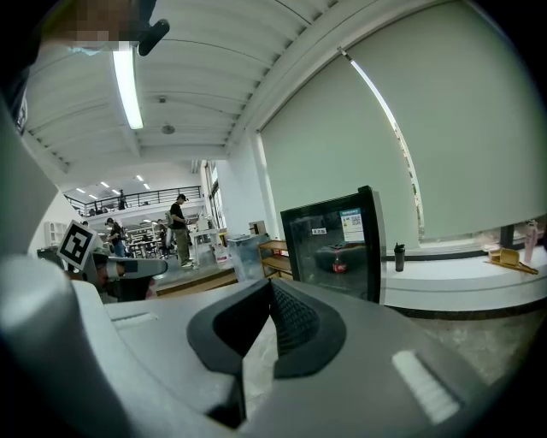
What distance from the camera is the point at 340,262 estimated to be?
42.2 cm

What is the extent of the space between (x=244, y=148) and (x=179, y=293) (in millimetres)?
2726

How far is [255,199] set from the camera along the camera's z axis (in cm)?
216.1

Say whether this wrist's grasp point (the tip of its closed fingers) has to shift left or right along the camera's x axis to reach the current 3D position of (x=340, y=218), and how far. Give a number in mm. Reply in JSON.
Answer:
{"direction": "right", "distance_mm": 235}

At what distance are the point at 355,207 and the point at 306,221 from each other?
0.199m

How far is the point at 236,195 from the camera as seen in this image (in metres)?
2.780

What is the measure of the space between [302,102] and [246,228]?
233.2cm

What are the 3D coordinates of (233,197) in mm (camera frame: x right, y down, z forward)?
(-874, -420, 2892)

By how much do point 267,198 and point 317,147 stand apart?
3.406ft

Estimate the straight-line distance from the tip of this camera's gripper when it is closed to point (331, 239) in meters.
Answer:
0.398

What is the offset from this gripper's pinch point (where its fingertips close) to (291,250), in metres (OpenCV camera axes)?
(0.097, 0.110, 0.484)

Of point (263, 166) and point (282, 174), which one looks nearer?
point (282, 174)

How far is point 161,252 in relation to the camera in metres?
4.302

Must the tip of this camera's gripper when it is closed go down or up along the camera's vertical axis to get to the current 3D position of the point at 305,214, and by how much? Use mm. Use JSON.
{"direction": "up", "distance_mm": 58}

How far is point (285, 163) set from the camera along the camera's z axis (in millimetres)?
1729

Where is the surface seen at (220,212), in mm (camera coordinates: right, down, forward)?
(-2105, -117, 5061)

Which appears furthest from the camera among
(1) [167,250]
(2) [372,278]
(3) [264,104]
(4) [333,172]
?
(1) [167,250]

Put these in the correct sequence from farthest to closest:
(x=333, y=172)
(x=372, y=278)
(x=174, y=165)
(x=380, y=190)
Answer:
1. (x=174, y=165)
2. (x=333, y=172)
3. (x=380, y=190)
4. (x=372, y=278)

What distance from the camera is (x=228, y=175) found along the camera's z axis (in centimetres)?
297.1

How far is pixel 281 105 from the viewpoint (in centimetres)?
151.5

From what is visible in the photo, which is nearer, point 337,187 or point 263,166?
point 337,187

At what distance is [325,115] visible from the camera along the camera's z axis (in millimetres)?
1116

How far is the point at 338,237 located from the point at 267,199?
1.662 meters

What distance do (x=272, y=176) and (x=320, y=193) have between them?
2.973 feet

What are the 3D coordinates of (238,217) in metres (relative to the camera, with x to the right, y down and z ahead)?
(-0.739, 0.051, 2.853)

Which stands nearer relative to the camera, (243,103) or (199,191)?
(243,103)

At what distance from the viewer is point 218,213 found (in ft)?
16.964
